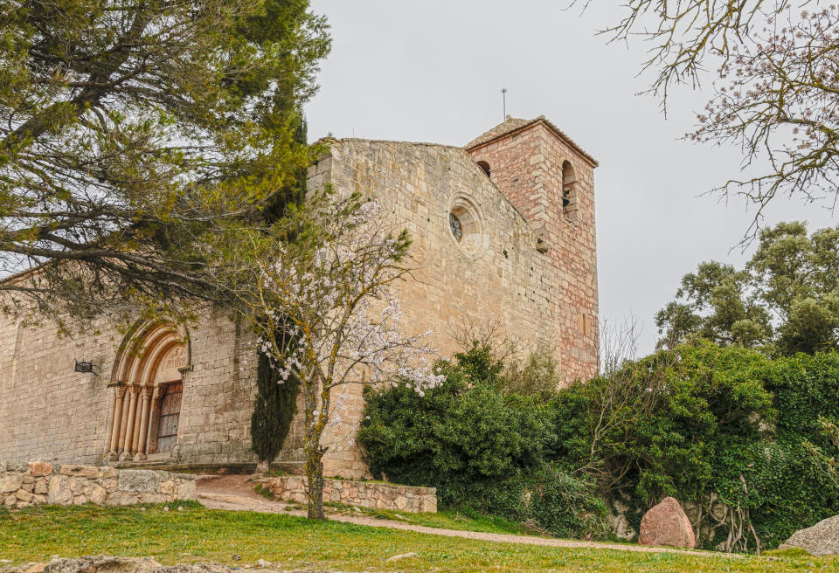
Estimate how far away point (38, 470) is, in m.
8.56
